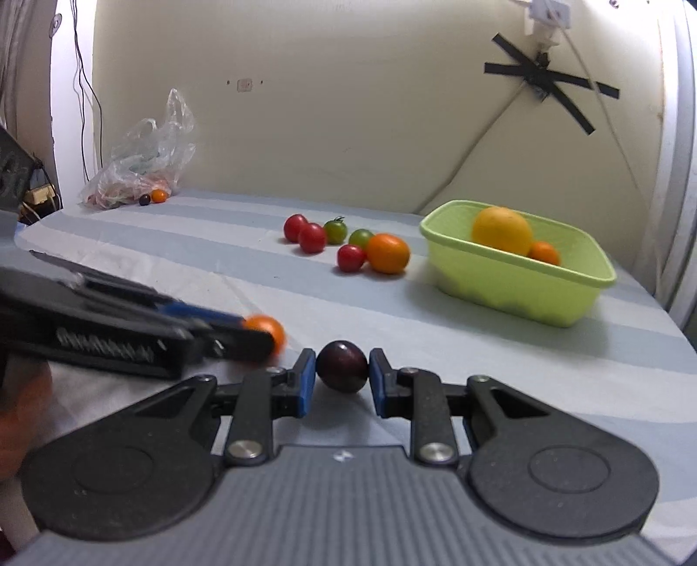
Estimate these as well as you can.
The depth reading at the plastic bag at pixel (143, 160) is 54 centimeters.
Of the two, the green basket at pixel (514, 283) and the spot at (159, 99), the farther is the spot at (159, 99).
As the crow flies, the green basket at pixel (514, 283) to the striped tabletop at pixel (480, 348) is 6 centimeters.
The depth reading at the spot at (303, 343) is 20 centimeters.
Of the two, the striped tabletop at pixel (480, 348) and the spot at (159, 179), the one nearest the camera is the striped tabletop at pixel (480, 348).
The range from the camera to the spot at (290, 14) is 42 centimeters.
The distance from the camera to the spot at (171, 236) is 38 centimeters.
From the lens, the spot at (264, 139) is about 54 centimeters away.
